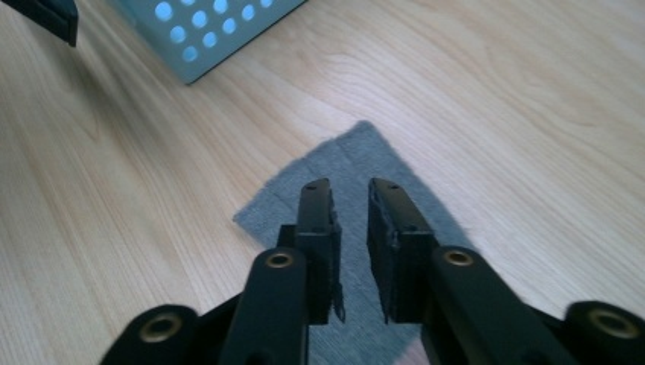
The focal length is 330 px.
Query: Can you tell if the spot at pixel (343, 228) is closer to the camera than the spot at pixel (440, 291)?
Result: Nope.
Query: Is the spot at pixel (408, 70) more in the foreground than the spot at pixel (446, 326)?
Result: Nope.
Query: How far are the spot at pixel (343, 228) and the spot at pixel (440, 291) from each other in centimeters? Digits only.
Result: 10.3
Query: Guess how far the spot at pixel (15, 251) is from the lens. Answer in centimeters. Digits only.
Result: 18.6
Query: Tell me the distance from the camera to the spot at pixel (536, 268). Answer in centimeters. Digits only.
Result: 16.0
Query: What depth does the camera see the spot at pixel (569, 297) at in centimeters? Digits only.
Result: 15.5
